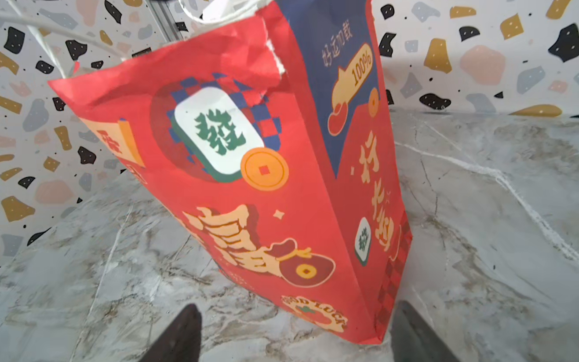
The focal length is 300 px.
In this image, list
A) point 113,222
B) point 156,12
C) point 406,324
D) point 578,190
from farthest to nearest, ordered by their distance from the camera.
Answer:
point 156,12 > point 113,222 > point 578,190 > point 406,324

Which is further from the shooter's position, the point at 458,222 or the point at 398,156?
the point at 398,156

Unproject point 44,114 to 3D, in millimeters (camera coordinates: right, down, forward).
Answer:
(-505, -132, 612)

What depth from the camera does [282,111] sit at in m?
0.126

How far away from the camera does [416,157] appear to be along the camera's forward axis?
404 millimetres

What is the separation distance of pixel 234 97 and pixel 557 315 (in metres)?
0.285

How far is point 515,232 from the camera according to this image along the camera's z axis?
0.287 meters

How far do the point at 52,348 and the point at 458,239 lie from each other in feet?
1.571

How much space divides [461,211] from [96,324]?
17.67 inches

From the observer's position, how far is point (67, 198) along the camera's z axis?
67.2cm

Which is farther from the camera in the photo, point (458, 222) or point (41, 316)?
point (41, 316)

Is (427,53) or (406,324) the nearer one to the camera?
(406,324)

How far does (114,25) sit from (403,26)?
0.644 m

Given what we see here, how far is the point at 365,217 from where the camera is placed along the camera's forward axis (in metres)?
0.196

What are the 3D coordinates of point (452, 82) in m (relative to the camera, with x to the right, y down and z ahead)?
(0.261, -0.149, 0.451)

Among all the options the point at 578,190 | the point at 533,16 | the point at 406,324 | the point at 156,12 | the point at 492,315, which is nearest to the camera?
the point at 406,324

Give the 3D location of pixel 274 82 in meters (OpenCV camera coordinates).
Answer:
(-0.006, -0.038, 0.118)

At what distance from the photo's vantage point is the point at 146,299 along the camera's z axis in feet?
1.264

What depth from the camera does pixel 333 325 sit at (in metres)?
0.250

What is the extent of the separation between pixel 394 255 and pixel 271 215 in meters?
0.141

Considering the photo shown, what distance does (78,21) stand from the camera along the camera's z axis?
2.032ft

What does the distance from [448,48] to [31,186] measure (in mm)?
817

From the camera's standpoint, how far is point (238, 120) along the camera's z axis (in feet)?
0.444
